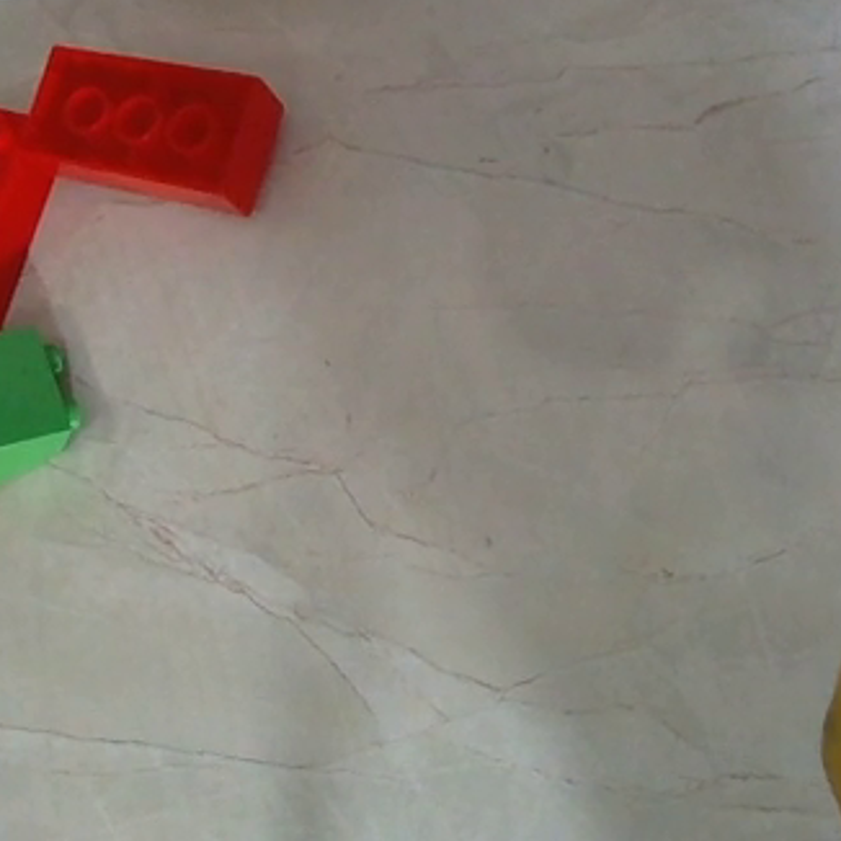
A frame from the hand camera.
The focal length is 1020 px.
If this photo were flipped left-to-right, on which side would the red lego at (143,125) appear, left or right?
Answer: right
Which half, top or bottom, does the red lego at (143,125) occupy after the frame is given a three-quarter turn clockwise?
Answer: bottom
